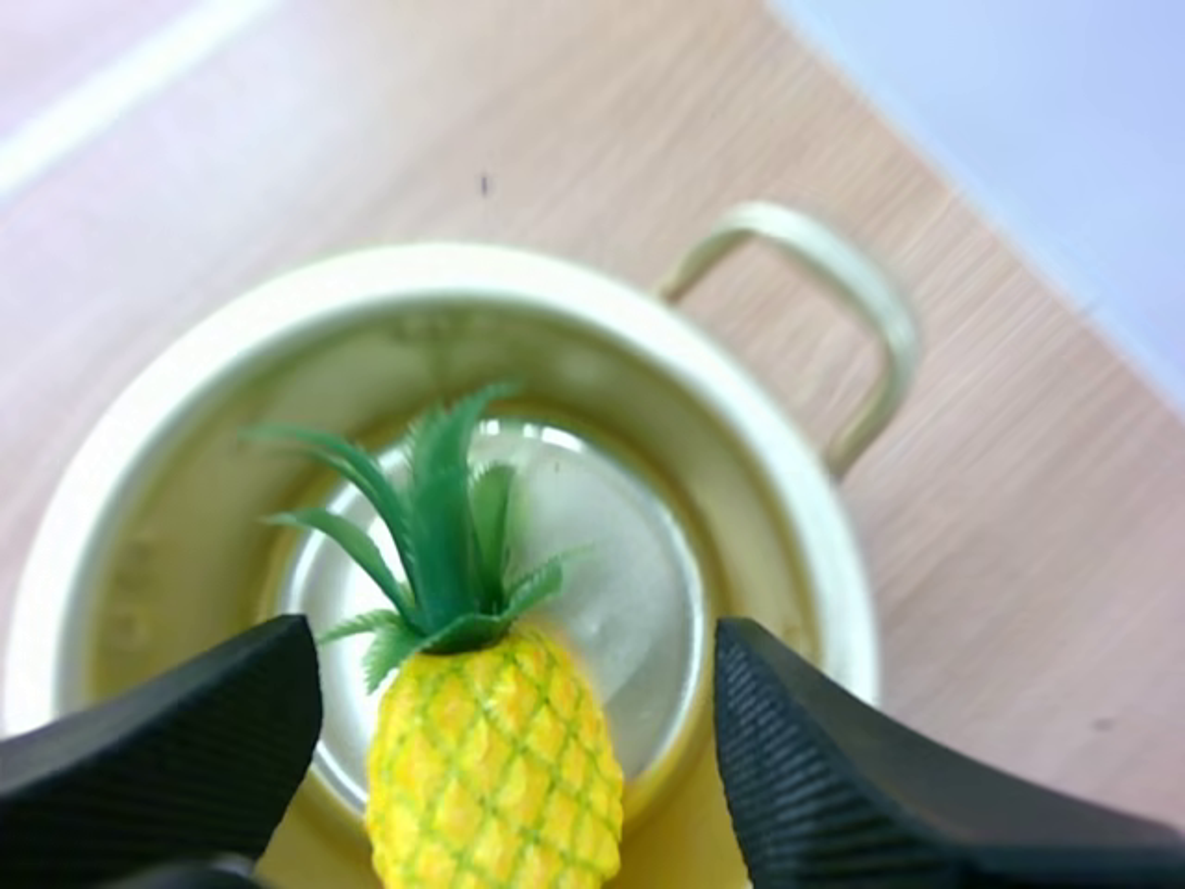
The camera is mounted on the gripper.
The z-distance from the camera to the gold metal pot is 159 millimeters.
